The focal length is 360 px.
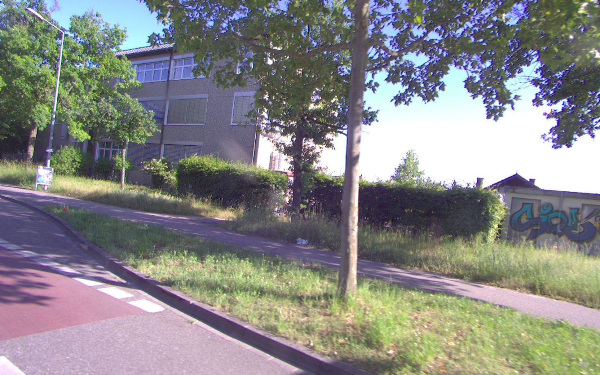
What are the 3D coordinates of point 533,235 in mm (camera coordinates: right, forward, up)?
(10879, 15957, -2152)

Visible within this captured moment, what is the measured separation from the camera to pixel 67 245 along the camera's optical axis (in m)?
7.80

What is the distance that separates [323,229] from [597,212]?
12270mm

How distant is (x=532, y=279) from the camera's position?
770cm

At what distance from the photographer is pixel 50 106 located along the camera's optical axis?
2668 cm

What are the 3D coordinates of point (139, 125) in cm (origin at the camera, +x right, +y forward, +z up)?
(-867, 1993, 320)

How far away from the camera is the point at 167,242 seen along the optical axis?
7999 millimetres

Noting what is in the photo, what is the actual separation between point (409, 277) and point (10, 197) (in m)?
16.4

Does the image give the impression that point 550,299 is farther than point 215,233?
No

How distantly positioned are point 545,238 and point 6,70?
33953 millimetres

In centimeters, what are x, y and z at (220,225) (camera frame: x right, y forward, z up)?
(-278, 1268, -131)

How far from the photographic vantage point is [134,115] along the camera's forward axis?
19.3 meters

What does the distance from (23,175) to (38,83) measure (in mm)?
5459

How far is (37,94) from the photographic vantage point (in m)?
24.4

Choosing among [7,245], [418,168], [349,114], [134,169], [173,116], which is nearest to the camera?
[349,114]

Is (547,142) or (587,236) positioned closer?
(547,142)

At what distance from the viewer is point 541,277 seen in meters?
7.36

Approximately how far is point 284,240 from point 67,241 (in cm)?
544

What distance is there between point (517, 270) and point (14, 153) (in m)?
47.7

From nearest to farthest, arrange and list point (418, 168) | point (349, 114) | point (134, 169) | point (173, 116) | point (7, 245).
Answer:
point (349, 114) < point (7, 245) < point (134, 169) < point (173, 116) < point (418, 168)

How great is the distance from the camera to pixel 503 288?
7344 millimetres

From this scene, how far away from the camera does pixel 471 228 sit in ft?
41.7
